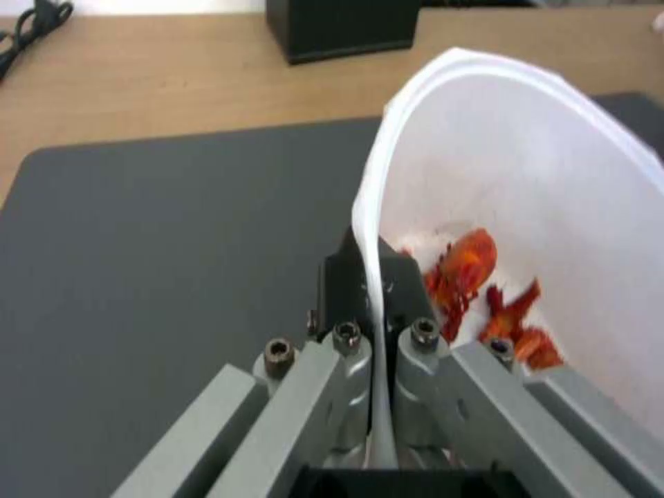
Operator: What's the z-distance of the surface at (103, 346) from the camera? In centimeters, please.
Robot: Looks like 23.8 centimeters.
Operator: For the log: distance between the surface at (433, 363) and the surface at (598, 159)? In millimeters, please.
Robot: Roughly 168 millimeters.
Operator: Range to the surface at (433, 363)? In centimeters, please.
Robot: Somewhere near 9.4 centimeters.
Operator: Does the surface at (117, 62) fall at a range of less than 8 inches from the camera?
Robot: No.
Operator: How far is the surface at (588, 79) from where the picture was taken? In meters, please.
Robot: Estimated at 0.544 meters.
